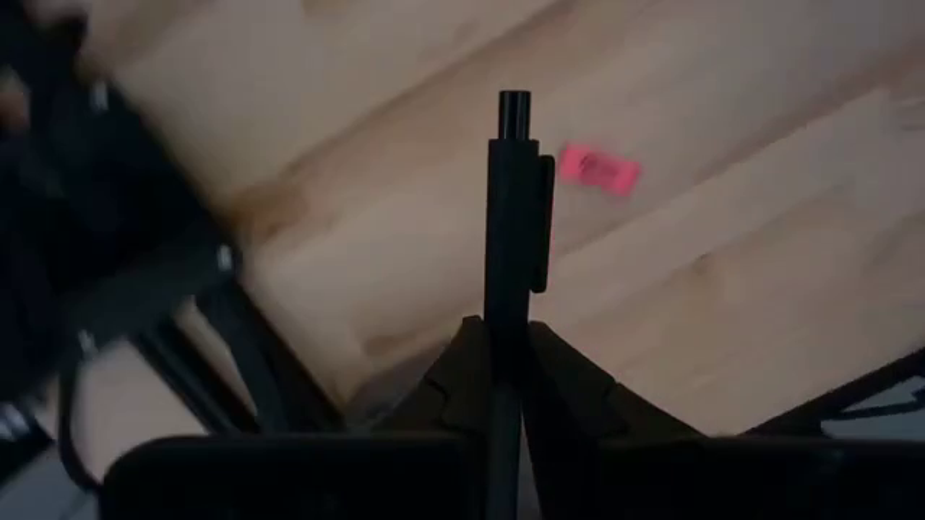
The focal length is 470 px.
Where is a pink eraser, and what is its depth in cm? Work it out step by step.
Location: (593, 168)
Endpoints: (561, 158), (636, 181)
Size in pixels = sqrt((636 - 561)^2 + (181 - 158)^2) = 78 px
Physical size: about 5.2 cm
Distance = focal length * physical size / size in pixels = 470 * 5.2 / 78 = 31.3 cm
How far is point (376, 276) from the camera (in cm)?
31.4
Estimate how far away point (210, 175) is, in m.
0.289
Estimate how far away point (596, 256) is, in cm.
31.6
